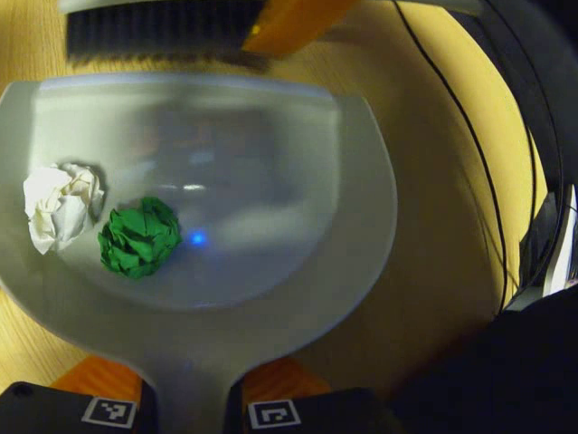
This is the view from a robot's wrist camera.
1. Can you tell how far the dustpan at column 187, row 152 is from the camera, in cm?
14.9
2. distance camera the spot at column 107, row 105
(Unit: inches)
4.9
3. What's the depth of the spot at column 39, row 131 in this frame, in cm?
11.0
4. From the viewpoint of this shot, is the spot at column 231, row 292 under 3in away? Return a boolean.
False
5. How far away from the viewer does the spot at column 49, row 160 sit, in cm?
11.5
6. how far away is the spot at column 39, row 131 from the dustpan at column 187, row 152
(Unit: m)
0.093
